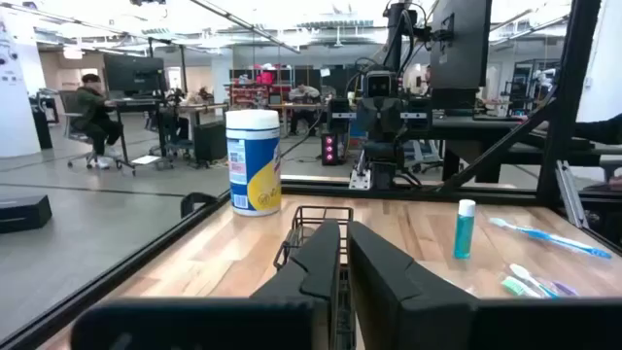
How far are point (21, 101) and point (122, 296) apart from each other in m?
5.04

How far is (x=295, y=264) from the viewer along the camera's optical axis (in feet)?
0.24

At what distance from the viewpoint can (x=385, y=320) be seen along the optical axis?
0.07m

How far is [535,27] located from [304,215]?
4.69 meters

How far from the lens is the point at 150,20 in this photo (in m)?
4.45

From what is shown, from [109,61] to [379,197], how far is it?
3.71m

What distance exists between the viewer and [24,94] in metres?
3.91

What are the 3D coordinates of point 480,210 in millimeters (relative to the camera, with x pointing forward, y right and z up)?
(537, 286, -55)

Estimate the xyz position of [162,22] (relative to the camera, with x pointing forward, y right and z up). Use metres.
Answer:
(4.461, -2.157, 2.222)

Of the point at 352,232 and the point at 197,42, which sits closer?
the point at 352,232

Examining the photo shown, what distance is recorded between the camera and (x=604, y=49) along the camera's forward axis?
315.9 cm

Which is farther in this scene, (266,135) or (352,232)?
(266,135)

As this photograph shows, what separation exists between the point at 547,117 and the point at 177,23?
5036 mm

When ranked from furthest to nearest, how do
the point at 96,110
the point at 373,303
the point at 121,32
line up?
the point at 121,32 → the point at 96,110 → the point at 373,303

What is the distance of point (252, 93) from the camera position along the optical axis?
14.593 ft

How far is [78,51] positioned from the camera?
4.44 metres

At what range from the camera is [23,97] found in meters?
3.90

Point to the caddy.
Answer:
[316, 226]
